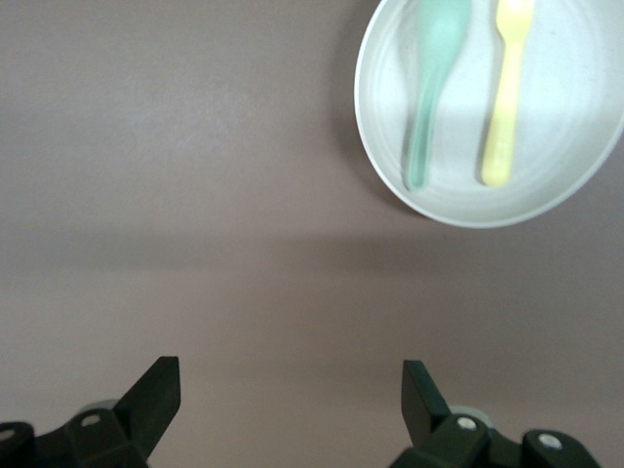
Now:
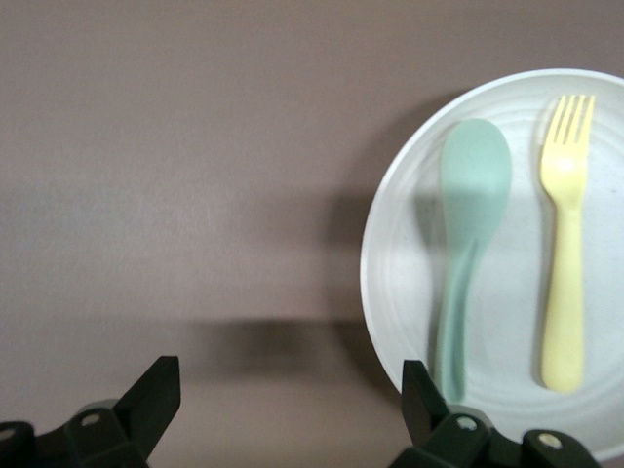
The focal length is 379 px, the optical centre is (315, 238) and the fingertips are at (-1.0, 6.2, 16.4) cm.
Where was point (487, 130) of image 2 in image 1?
out of view
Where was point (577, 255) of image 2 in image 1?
[516, 84]
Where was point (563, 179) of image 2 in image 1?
[512, 23]
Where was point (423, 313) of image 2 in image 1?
[400, 127]
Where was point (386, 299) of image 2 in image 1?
[374, 116]
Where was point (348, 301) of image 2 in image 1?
[347, 122]
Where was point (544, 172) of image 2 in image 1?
[498, 15]
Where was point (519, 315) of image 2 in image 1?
[469, 130]
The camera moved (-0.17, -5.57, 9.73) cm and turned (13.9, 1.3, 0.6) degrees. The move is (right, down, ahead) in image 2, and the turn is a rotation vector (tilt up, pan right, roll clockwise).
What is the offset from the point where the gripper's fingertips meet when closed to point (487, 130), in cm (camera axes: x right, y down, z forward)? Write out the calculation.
Same point in image 1: out of view, so can't triangulate
Depth ≈ 18.9 cm
Right of the camera = (x - centre x) × depth / focal length = (487 - 315) × 18.9 / 379 = 8.6 cm
Down from the camera = (y - centre y) × depth / focal length = (130 - 238) × 18.9 / 379 = -5.4 cm
From the fingertips = (right, down, depth) - fingertips = (8.6, -5.4, 18.9) - (-1.0, 6.2, 16.4) = (9.6, -11.6, 2.5) cm
Between the fingers? no
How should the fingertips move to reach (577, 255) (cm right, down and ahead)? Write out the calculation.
Same point in image 1: (516, 84)
Lens distortion: small
With the camera's turn undone = (516, 84) rotated by (-13.9, -1.3, -0.6) degrees = (492, 183)
Parallax in x = 492 - 577 = -85 px
Pixels from centre = 492 - 315 = 177 px
Depth = (focal length × move right - pixels from centre × move ahead) / parallax = (379 × (-0.17) - 177 × 9.73) / (-85) = (-64.43 - 1722.21) / (-85) = -1786.64 / (-85) = 21.0 cm
Right of the camera ≈ 14.8 cm
Down from the camera ≈ 1.0 cm
From the fingertips = (right, down, depth) - fingertips = (14.8, 1.0, 21.0) - (-1.0, 6.2, 16.4) = (15.8, -5.2, 4.6) cm
Between the fingers? no
